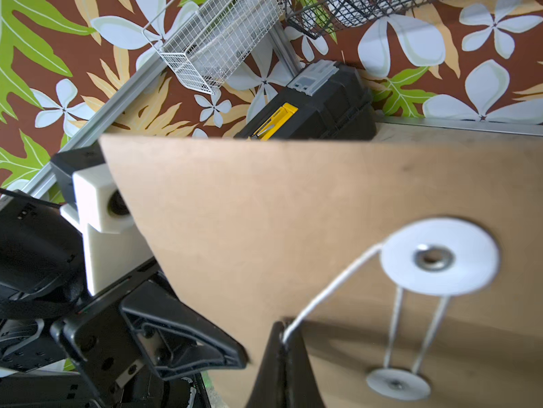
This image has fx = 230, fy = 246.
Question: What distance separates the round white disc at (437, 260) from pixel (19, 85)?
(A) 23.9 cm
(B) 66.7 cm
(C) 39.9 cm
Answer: B

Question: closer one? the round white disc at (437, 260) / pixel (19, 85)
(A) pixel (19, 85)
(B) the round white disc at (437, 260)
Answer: B

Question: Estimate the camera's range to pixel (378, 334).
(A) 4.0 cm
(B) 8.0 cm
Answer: B

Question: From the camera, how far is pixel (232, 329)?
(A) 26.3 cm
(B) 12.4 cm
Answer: B

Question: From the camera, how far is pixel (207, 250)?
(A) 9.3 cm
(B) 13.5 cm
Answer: A

